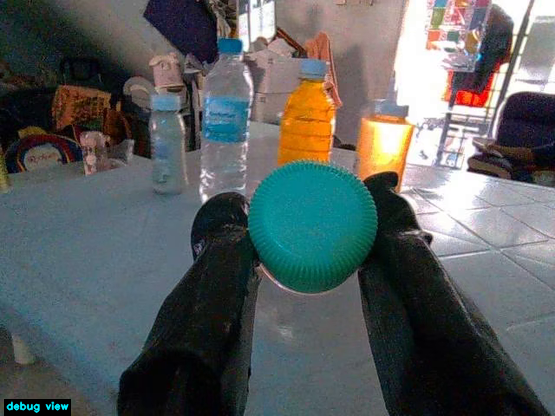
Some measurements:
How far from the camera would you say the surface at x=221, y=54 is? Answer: about 16.4 in
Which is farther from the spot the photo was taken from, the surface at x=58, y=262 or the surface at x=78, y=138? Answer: the surface at x=78, y=138
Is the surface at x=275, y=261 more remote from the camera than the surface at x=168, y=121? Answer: no
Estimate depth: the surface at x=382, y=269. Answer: about 3.0 in
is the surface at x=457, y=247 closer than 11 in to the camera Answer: no
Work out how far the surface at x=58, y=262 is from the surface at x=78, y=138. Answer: about 55.4 in
